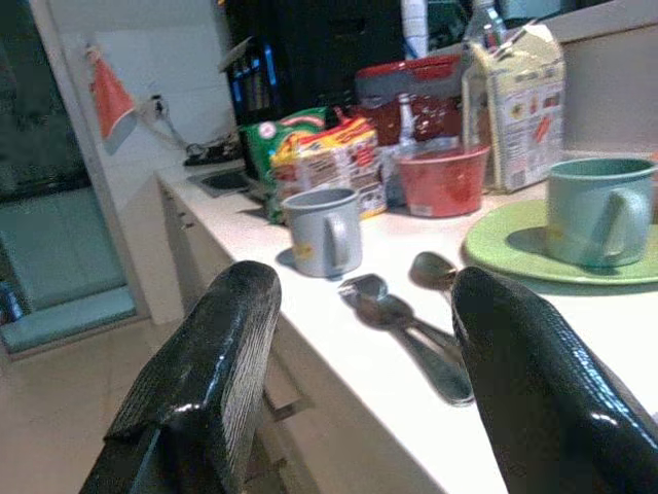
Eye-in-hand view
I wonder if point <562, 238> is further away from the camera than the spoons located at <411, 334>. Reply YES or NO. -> YES
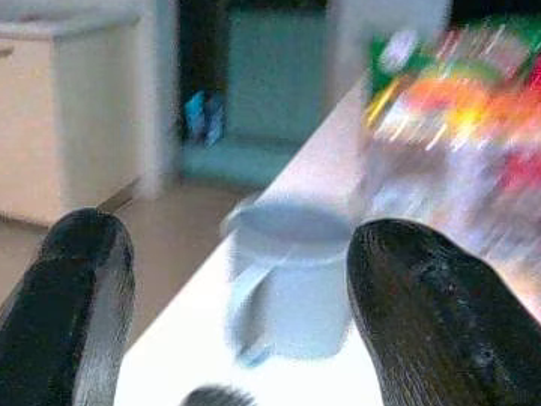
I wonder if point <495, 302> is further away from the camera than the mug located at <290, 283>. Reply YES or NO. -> NO
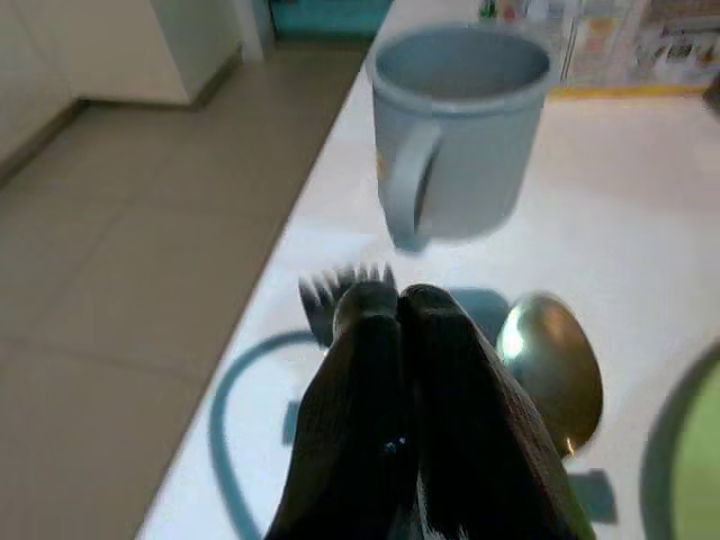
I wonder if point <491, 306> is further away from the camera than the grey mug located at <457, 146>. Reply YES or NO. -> YES
